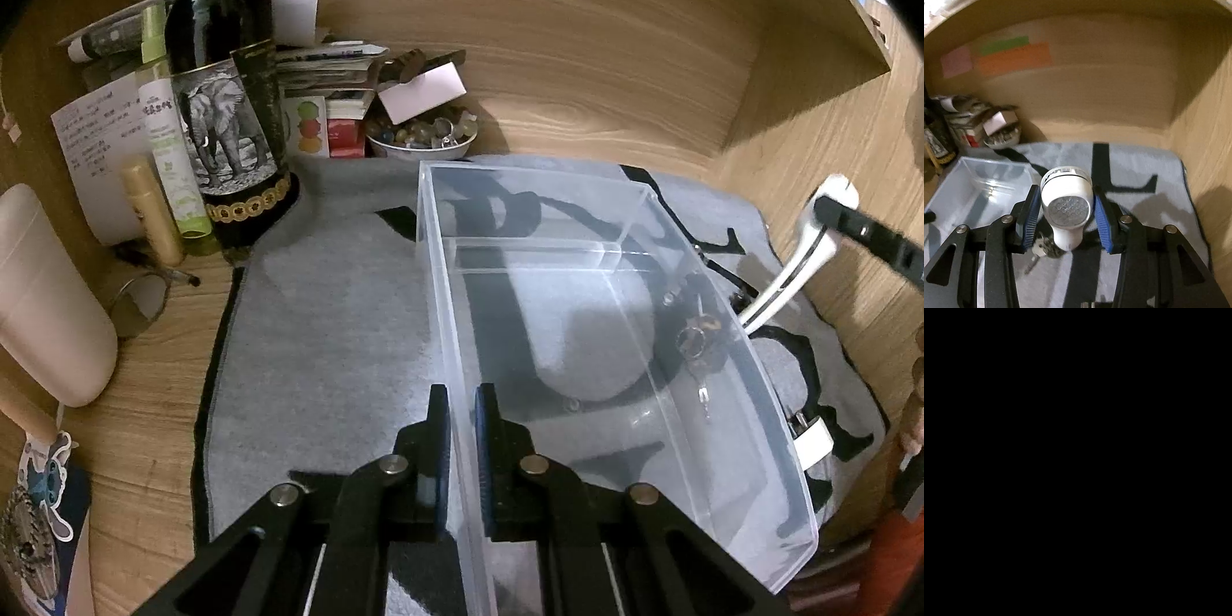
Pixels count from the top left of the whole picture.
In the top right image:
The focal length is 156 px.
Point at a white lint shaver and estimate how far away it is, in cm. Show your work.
Location: (1067, 201)
Edges: (1043, 210), (1093, 206)
Apparent span = √((1093 - 1043)² + (210 - 206)²) = 50 px
Actual span ≈ 3.6 cm
Depth = focal length · actual span / apparent span = 156 · 3.6 / 50 = 11.2 cm
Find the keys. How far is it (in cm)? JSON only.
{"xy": [1043, 247], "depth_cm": 20.5}
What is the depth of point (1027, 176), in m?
0.250
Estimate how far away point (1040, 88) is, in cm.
37.1
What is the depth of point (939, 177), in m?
0.351
